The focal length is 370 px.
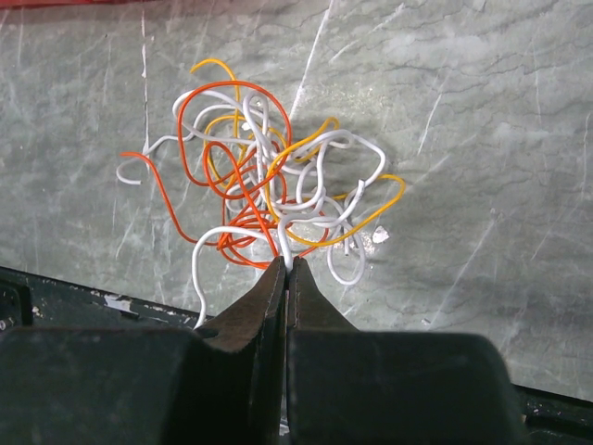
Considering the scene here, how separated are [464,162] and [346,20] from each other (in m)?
0.100

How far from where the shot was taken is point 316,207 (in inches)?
7.35

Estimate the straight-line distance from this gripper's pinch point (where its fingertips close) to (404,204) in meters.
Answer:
0.083

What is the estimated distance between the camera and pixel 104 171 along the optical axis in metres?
0.285

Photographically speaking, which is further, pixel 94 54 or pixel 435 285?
pixel 94 54

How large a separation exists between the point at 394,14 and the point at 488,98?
6.5 centimetres

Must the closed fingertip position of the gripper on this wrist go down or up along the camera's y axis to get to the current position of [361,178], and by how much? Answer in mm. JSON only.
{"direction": "up", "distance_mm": 42}

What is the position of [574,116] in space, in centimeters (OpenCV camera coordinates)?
(12.3, -4.8, 16.4)

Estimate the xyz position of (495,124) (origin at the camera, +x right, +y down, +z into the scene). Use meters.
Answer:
(0.094, -0.047, 0.177)

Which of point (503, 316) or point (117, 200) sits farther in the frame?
point (117, 200)

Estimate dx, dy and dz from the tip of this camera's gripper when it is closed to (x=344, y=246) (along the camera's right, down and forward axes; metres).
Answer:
(0.029, -0.003, 0.067)

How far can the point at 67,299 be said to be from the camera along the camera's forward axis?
1.065 ft

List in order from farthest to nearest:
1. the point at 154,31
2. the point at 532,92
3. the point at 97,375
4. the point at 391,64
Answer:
the point at 154,31
the point at 391,64
the point at 532,92
the point at 97,375

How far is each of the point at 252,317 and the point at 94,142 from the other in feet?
0.870

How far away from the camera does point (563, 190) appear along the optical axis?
17.0 cm

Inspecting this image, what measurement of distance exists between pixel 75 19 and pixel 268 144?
0.683ft

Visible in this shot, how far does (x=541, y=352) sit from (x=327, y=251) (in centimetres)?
12.2

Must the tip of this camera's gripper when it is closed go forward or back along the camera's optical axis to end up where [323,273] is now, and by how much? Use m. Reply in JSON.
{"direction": "forward", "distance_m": 0.074}

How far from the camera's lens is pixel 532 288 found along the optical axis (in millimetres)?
181

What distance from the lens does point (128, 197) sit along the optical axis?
0.279 metres

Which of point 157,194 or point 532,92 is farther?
point 157,194

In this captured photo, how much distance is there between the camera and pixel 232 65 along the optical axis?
0.228 m

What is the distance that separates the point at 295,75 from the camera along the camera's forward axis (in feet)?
0.698

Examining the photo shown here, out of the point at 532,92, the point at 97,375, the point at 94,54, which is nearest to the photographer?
the point at 97,375

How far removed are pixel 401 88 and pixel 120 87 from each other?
0.203m

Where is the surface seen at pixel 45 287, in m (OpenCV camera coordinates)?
(-0.239, 0.062, 0.334)

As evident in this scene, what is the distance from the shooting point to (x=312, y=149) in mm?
205
